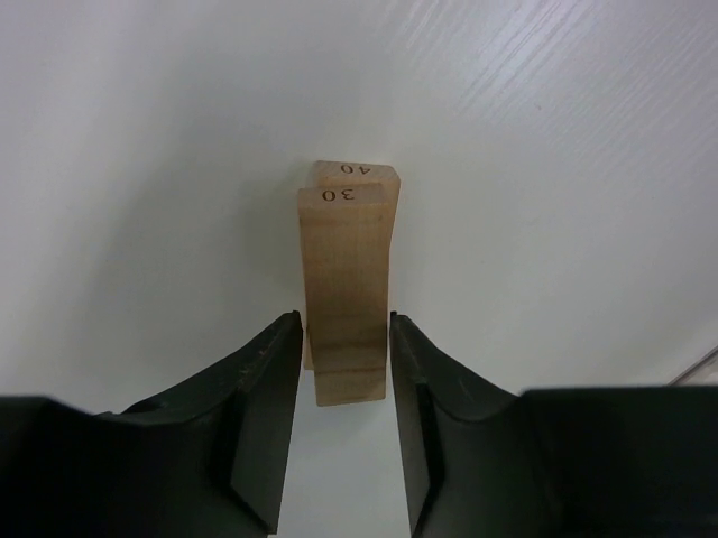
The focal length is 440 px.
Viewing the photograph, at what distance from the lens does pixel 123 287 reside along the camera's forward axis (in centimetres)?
14.9

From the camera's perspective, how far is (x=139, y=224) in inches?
5.46

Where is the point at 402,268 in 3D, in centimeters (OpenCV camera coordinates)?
(1.4, 0.0, 16.1)

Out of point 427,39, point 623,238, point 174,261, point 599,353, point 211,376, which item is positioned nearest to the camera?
point 211,376

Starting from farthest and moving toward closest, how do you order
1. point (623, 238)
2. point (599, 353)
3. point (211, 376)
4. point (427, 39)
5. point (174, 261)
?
point (599, 353)
point (623, 238)
point (174, 261)
point (427, 39)
point (211, 376)

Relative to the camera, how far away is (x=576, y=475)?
30mm

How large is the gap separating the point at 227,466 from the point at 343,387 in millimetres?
82

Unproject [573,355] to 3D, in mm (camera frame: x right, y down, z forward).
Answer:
(96, 39, 199)

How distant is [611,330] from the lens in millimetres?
194

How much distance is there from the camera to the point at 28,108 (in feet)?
0.39

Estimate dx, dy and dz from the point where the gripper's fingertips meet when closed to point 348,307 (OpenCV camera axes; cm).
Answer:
(0.2, -0.7, -1.9)

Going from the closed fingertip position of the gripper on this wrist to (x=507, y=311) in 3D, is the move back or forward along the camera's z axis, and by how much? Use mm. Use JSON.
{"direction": "forward", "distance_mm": 30}

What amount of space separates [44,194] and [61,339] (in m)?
0.06

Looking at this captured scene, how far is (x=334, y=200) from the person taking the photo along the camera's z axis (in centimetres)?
11.9

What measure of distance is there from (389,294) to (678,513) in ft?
0.46

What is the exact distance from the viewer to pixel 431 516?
0.243 ft

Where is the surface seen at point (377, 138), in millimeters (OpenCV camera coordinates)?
(4, -40, 135)

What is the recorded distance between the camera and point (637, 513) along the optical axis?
0.094 ft

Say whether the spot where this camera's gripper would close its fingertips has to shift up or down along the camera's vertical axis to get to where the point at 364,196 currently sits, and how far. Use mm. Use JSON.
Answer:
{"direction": "up", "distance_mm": 38}

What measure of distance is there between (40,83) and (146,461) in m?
0.11

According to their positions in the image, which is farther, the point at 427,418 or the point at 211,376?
the point at 211,376

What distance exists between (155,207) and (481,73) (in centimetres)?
10.8

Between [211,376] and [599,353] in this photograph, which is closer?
[211,376]

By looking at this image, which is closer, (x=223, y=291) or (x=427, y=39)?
(x=427, y=39)

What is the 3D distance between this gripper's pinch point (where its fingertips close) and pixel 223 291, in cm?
4.5

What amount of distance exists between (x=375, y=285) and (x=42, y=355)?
127 mm

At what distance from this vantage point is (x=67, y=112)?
0.12 metres
